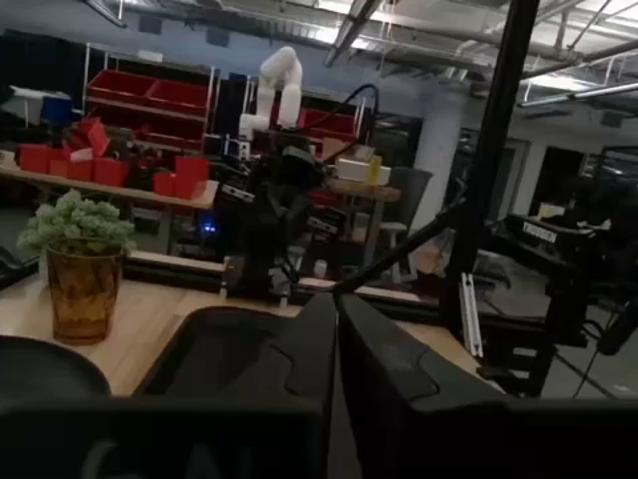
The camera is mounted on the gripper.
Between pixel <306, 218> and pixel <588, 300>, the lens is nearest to pixel <306, 218>.
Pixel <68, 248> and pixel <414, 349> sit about 646 millimeters from each other.
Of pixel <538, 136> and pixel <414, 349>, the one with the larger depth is pixel <538, 136>.
